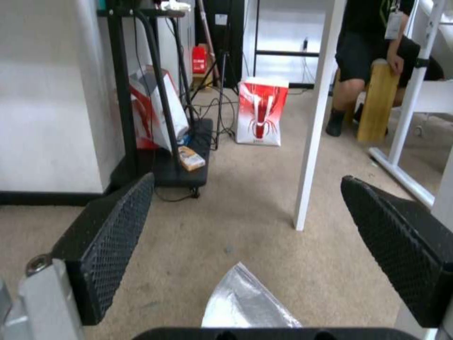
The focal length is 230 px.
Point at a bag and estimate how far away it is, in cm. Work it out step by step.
Location: (262, 96)
Edge pixels: (238, 109), (281, 113)
Apparent size = sqrt((281 - 238)**2 + (113 - 109)**2) = 43 px
True size ~ 26.4 cm
Distance = focal length * true size / apparent size = 230 * 26.4 / 43 = 141.2 cm
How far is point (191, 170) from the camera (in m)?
1.054
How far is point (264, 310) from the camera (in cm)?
32.1
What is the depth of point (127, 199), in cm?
8.8
